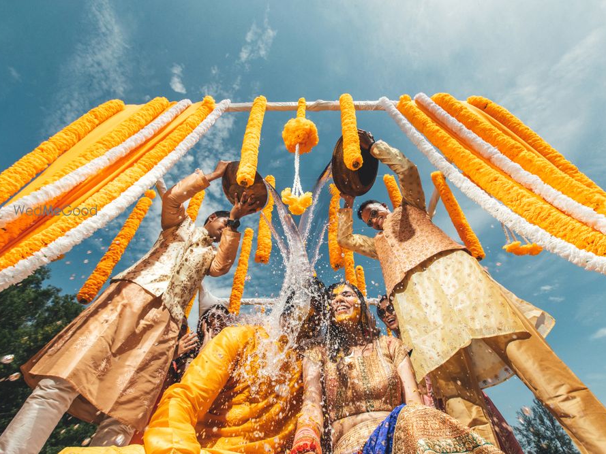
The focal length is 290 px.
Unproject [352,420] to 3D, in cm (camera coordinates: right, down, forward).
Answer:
(39, 151, 228)

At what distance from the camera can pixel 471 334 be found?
80.3 inches

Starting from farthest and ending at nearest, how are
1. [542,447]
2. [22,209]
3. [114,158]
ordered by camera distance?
[542,447] → [114,158] → [22,209]

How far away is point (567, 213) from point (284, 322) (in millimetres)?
2448

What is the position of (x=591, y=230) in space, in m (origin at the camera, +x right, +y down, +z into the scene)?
(1.77, 0.02, 1.81)

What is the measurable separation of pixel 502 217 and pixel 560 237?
34 centimetres

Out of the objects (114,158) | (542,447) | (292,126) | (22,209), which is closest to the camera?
(22,209)

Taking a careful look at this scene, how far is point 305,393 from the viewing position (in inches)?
97.4

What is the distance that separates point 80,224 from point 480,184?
9.94 ft

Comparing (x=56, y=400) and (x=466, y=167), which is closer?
(x=56, y=400)

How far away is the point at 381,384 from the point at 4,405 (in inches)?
560

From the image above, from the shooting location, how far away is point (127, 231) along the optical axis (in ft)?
12.9

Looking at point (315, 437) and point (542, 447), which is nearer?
point (315, 437)

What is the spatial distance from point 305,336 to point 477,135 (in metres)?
2.50

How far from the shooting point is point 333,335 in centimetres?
300

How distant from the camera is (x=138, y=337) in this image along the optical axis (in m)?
2.43

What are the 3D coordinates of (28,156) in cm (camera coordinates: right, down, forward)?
(-196, -50, 205)

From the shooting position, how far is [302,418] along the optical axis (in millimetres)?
2149

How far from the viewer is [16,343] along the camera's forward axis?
10.6 m

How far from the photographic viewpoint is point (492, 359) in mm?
2539

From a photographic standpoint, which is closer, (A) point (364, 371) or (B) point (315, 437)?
(B) point (315, 437)

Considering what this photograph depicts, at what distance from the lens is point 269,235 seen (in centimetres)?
435

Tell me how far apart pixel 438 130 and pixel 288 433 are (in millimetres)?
2951
